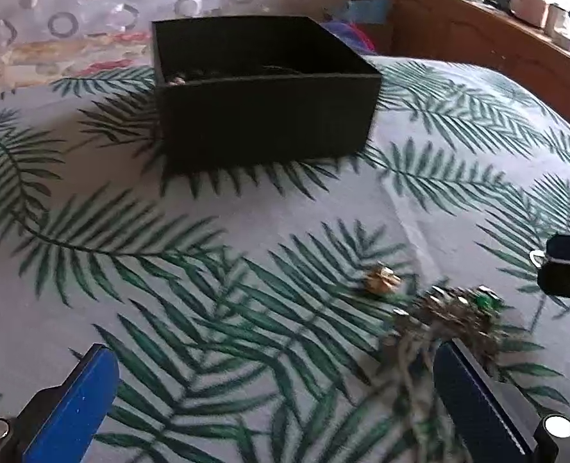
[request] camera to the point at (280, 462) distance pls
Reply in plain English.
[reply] It's about 120 mm away.
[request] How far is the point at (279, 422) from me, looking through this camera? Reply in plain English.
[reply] 131 mm or so.
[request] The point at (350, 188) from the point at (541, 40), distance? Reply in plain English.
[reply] Around 1374 mm.
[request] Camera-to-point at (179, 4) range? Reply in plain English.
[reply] Close to 1738 mm.
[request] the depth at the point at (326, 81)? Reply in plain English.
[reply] 202 mm, roughly.
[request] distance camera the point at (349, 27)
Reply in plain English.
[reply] The point at (349, 27) sits about 1417 mm away.
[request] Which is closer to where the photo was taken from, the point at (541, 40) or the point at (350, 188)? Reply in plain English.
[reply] It looks like the point at (350, 188) is nearer.
